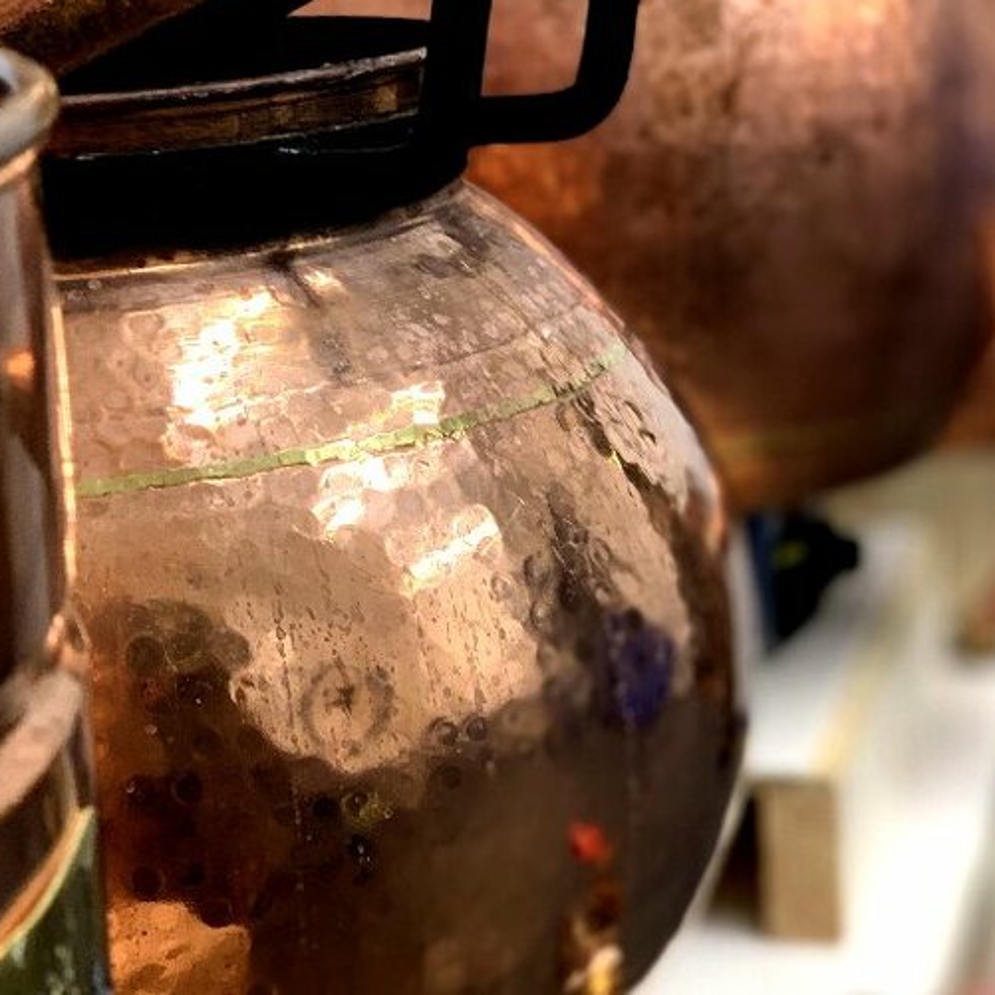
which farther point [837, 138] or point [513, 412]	Point [837, 138]
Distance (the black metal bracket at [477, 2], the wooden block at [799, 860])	112.5 centimeters
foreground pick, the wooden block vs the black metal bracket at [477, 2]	The black metal bracket
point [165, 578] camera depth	107.8 centimeters
